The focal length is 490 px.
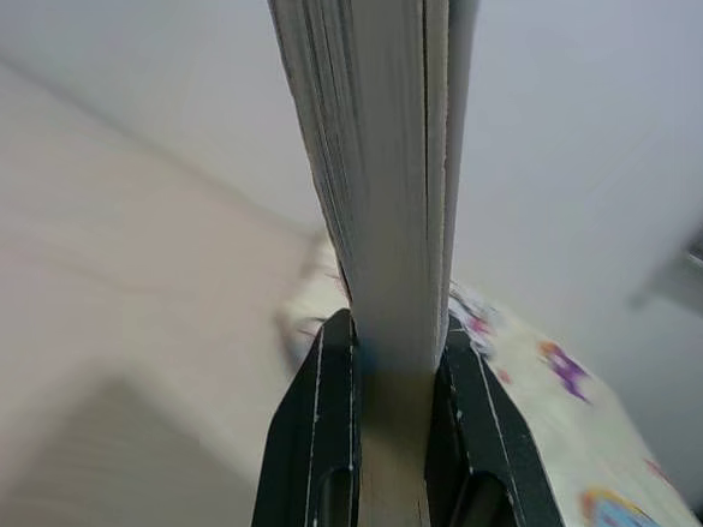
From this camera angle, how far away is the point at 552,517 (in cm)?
6.1

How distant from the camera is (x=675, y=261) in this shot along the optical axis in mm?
904

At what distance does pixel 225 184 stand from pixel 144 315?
424 millimetres

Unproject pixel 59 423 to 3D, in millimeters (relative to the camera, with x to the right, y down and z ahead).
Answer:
(-215, 117, 363)

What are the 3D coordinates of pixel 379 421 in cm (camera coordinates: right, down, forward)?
(0.5, 2.8, 8.7)

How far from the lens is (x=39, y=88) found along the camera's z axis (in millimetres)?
844

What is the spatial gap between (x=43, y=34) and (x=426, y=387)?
1001mm

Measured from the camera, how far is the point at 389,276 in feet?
0.237

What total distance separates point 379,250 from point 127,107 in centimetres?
91.2

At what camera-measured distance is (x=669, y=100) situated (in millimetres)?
815

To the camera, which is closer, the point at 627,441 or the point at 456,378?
the point at 456,378

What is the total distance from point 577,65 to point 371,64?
0.888 metres

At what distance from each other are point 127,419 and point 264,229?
1.604ft

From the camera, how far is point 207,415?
1.447 ft

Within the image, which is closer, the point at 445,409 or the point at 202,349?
the point at 445,409

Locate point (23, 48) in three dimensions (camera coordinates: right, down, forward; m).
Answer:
(-0.560, -0.368, 0.835)

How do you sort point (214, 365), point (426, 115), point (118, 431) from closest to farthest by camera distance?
point (426, 115)
point (118, 431)
point (214, 365)

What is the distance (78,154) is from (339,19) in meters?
0.822

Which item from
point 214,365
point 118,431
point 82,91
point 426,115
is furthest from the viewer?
point 82,91

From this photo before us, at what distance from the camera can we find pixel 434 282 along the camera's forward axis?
7.2 cm

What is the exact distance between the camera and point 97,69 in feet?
2.732

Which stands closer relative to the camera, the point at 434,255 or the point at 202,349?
the point at 434,255

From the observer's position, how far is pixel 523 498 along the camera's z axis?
0.063 metres
